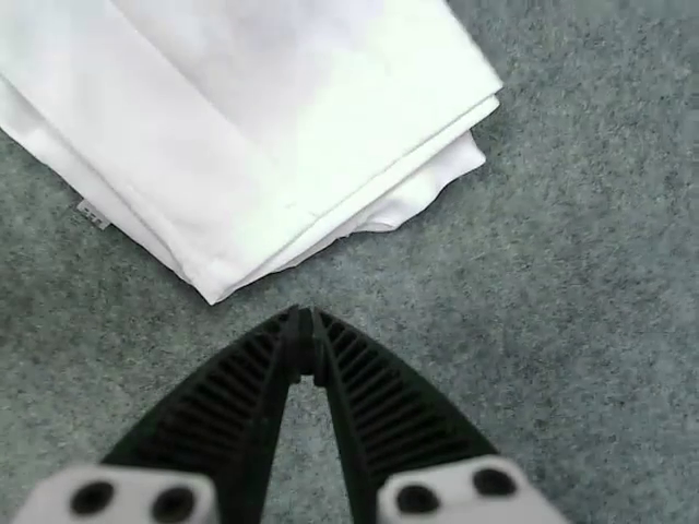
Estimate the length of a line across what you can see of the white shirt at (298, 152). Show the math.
Physical span: about 17.6 cm
Edges: (28, 152), (481, 152)
Span in pixels = 481 - 28 = 453 px
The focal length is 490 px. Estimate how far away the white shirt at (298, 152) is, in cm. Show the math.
Depth = focal length * physical span / span in pixels = 490 * 17.6 / 453 = 19.0 cm
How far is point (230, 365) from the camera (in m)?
0.107
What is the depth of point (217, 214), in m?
0.202
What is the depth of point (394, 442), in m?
0.088
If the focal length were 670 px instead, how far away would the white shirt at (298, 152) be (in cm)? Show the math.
Depth = focal length * physical span / span in pixels = 670 * 17.6 / 453 = 26.0 cm
